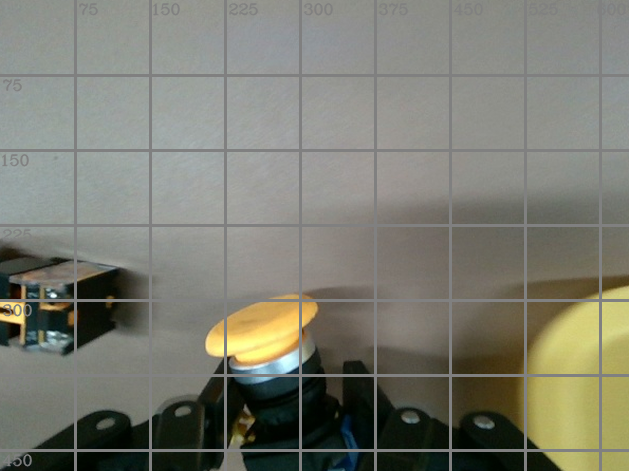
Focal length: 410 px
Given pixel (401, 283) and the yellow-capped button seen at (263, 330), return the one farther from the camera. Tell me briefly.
pixel (401, 283)

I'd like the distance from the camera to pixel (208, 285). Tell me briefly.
Around 18.2 cm.

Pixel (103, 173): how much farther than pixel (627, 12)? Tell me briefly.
Close to 4.5 cm.

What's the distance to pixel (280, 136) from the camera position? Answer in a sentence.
That's 16.8 cm.

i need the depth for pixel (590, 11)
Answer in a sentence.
The camera is 14.2 cm from pixel (590, 11).

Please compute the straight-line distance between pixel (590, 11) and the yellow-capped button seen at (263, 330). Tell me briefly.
16.1 cm

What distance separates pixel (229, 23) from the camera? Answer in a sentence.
The camera is 16.6 cm from pixel (229, 23).

